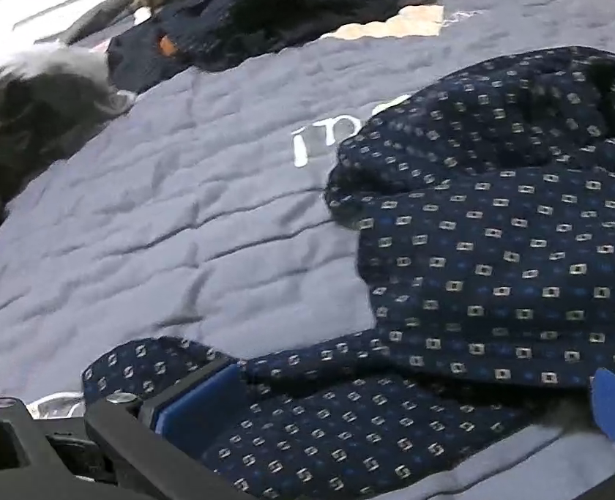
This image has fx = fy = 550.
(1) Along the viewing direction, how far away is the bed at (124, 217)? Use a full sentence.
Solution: From the viewpoint of this photo, the bed at (124, 217) is 443 millimetres away.
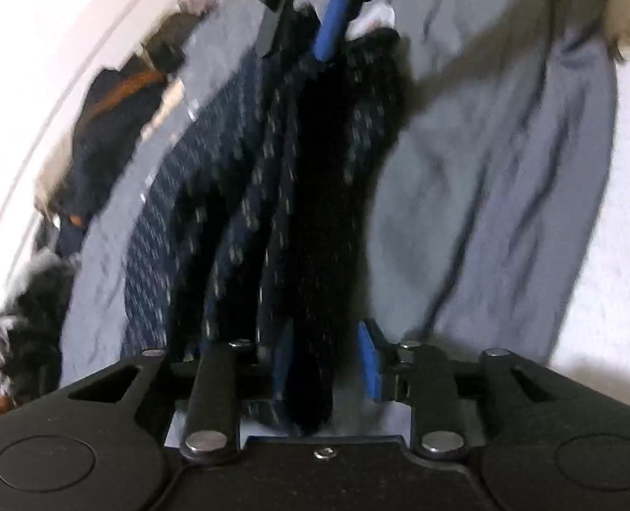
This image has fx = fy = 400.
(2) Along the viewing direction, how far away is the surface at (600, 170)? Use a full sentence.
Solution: From the viewpoint of this photo, the surface at (600, 170) is 155 millimetres away.
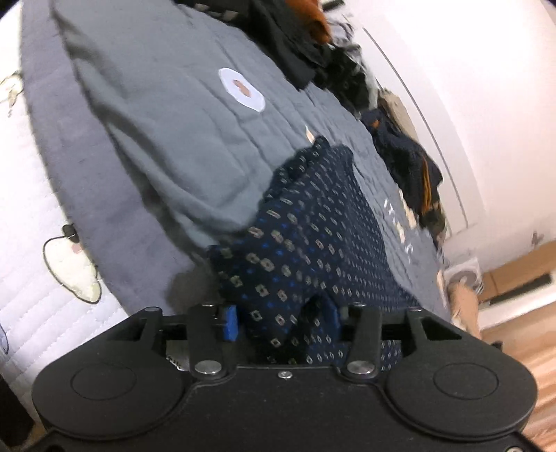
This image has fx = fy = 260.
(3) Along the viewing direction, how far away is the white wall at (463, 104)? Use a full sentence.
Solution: From the viewpoint of this photo, the white wall at (463, 104) is 1404 millimetres away.
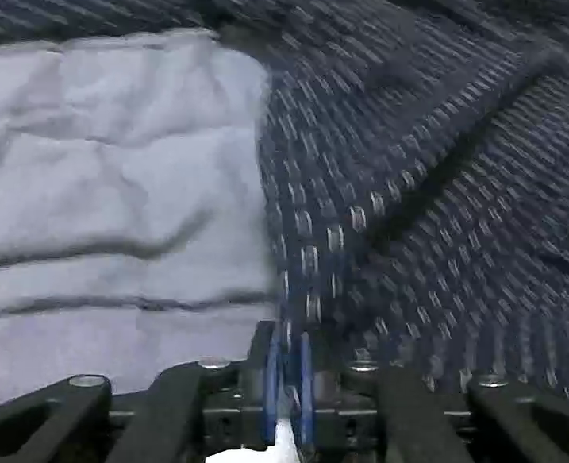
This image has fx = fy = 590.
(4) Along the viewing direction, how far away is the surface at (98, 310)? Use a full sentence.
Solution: From the viewpoint of this photo, the surface at (98, 310) is 250 millimetres away.
